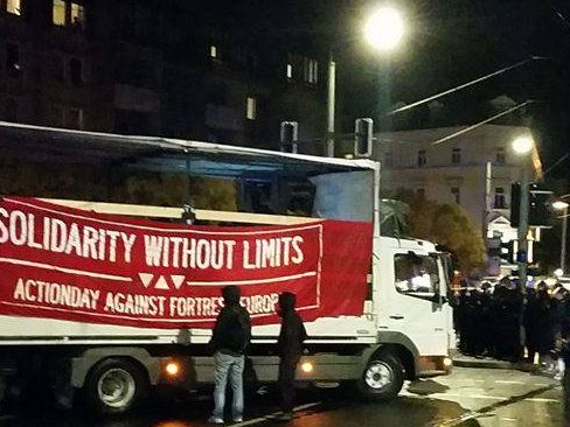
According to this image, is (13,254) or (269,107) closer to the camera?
(13,254)

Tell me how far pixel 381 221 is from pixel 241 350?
14.2 ft

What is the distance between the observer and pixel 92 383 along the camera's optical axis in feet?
41.1

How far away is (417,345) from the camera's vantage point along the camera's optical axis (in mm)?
15672

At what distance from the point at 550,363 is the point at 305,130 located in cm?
4881

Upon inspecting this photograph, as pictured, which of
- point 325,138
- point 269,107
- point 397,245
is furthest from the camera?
point 269,107

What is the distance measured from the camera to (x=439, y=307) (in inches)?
628

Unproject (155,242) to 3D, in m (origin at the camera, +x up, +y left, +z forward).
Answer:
(-0.37, 1.66, 13.12)

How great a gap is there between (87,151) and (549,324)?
1188 centimetres

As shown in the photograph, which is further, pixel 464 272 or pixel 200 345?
pixel 464 272

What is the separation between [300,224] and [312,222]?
0.17m

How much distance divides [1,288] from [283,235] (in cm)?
422

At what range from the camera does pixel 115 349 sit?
12.6 metres

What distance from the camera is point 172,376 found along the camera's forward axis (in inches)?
519

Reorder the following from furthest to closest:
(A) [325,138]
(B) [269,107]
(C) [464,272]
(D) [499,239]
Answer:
1. (B) [269,107]
2. (C) [464,272]
3. (D) [499,239]
4. (A) [325,138]

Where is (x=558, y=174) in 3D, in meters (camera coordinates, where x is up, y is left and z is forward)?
(2.56, -17.95, 69.06)

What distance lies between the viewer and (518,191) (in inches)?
937

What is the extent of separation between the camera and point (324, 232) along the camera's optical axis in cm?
1460

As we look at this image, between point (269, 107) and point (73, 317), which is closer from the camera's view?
point (73, 317)

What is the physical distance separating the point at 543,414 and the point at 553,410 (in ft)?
2.04

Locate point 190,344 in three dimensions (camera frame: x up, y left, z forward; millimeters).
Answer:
(-1731, 1238, 13412)

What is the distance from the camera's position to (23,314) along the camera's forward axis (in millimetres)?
11817

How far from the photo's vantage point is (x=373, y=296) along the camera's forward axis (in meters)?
15.0
